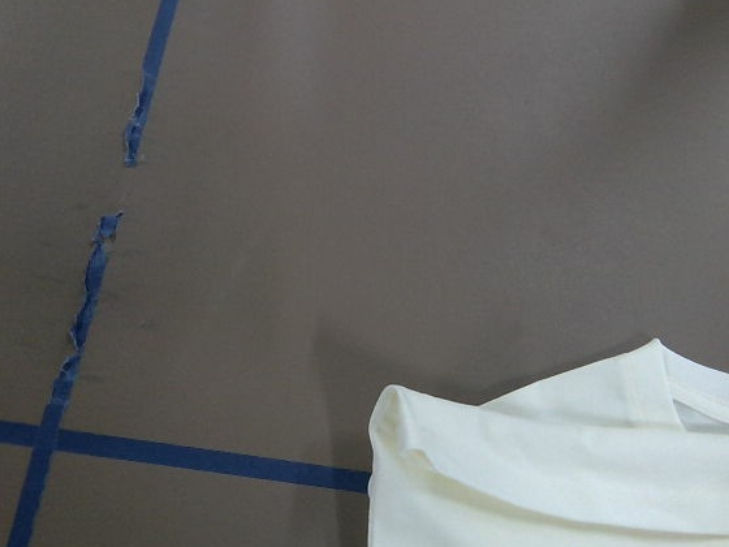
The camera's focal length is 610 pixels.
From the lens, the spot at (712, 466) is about 0.318 meters away.
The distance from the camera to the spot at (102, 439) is 0.287 meters.
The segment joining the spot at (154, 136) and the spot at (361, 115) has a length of 0.118 meters.
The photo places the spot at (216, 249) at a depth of 0.321 meters.
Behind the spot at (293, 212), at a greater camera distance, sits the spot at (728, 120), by 0.061 meters.
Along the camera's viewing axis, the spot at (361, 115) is 0.357 meters out.
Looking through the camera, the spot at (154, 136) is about 0.334 meters away.
